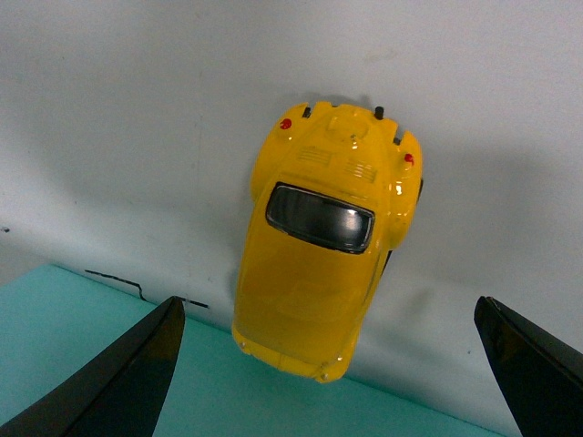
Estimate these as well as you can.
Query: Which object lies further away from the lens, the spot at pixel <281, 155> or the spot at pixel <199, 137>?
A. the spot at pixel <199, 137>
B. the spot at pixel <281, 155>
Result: A. the spot at pixel <199, 137>
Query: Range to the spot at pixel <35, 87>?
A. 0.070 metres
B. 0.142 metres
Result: B. 0.142 metres
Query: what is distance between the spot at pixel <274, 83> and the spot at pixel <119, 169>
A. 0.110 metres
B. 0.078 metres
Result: B. 0.078 metres
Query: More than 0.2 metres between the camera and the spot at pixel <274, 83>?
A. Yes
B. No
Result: B. No
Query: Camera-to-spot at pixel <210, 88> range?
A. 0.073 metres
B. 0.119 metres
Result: B. 0.119 metres
